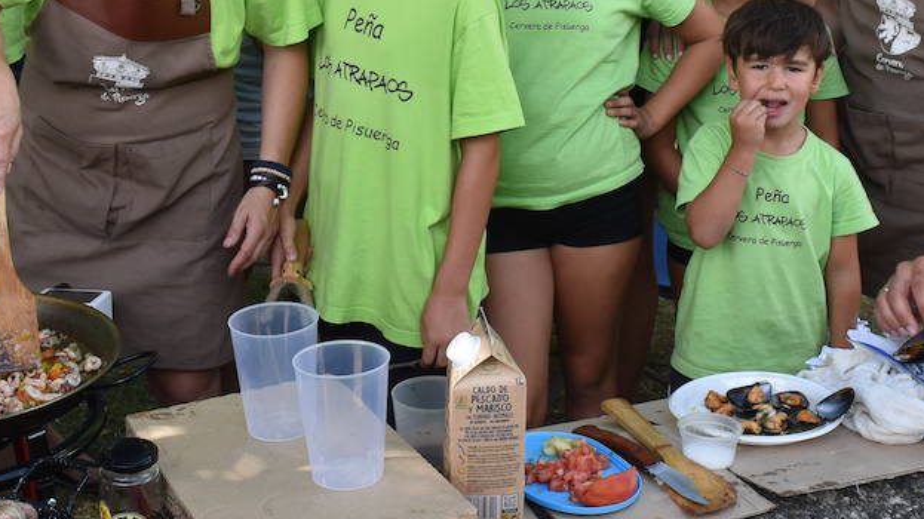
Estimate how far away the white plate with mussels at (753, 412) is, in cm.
283.4
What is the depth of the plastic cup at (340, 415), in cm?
229.5
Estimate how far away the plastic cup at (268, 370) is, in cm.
248.6
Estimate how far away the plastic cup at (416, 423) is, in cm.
258.8
